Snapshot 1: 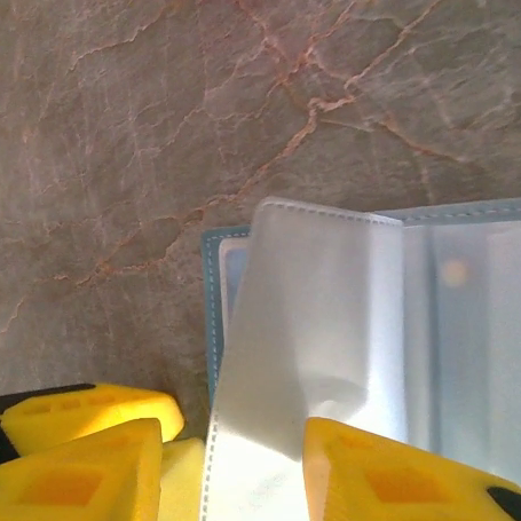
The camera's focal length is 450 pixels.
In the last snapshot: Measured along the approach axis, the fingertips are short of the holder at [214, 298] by 7.2 cm.
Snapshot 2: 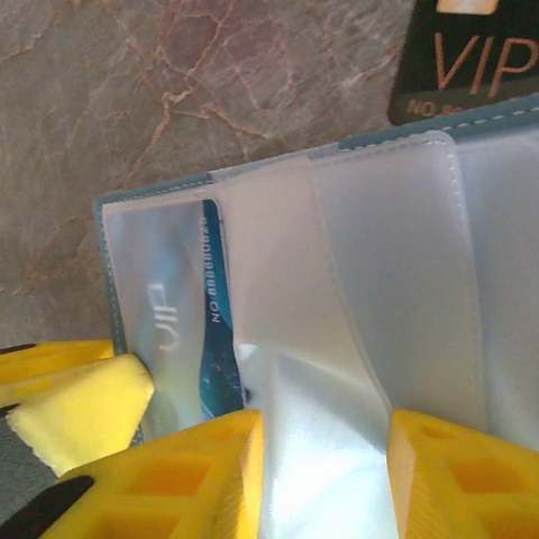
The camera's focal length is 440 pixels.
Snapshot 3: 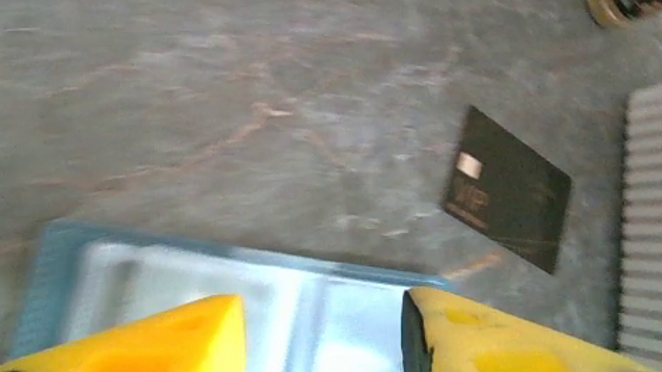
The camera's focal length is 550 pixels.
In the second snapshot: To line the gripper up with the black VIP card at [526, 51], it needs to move 3.4 cm to the right.
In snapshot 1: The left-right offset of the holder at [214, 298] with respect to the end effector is 0.7 cm to the left.
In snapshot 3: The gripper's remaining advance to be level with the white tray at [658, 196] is 17.8 cm.
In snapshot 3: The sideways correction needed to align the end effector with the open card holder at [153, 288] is 4.9 cm to the left.
